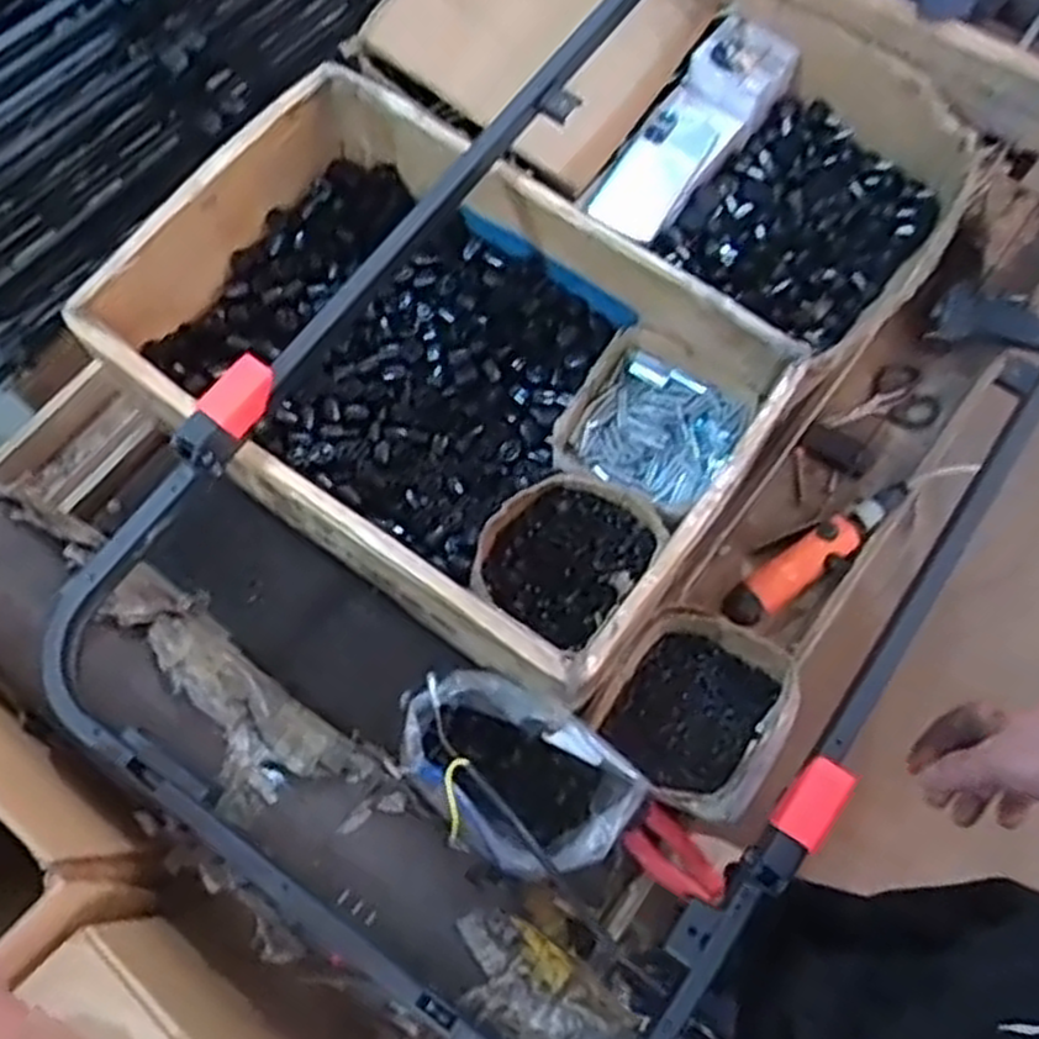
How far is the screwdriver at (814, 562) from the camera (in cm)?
91.5
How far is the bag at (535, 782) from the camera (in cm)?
76.9
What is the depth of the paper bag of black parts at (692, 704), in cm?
82.7
